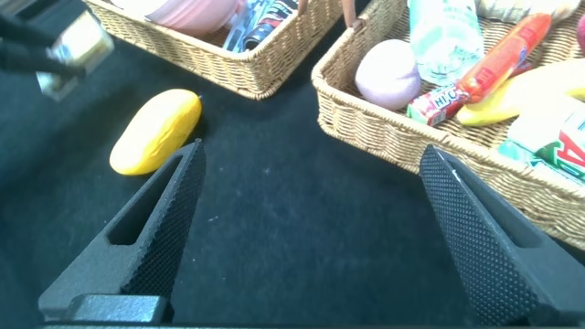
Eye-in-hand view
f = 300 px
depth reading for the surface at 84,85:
44.5 centimetres
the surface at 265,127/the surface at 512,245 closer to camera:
the surface at 512,245
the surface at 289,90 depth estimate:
36.4 centimetres
